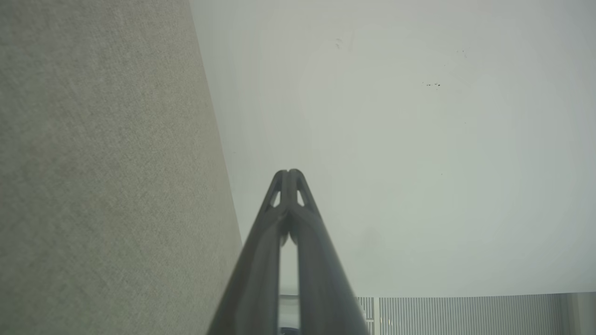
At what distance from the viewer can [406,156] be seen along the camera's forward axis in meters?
0.711

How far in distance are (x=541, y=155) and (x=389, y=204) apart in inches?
20.60

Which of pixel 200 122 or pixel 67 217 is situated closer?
pixel 67 217

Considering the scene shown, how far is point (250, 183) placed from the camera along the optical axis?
0.767m

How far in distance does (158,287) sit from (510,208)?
116.8cm

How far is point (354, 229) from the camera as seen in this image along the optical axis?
908mm

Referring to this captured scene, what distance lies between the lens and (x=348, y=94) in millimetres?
595

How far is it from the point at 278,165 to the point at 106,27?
58.0 cm

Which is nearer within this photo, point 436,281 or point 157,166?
point 157,166

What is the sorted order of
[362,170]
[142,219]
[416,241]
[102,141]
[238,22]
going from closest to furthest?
[102,141], [142,219], [238,22], [362,170], [416,241]

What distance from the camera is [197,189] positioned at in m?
0.302

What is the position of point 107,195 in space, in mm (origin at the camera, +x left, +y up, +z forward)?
(137, -26, 160)

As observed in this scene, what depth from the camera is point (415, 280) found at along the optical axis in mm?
1002

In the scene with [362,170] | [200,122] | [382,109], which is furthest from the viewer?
[362,170]

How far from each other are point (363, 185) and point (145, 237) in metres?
0.685

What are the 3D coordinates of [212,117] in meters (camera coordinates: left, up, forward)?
(0.132, 0.069, 0.357)

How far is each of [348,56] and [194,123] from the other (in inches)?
16.17

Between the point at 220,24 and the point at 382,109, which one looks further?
the point at 382,109

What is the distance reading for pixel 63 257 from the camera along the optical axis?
0.128 metres

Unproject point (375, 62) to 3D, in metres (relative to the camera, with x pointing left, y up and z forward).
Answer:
(-0.193, 0.240, 0.550)

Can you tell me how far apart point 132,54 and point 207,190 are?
203 millimetres

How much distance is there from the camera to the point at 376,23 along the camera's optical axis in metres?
0.502

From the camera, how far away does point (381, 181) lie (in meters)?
0.770
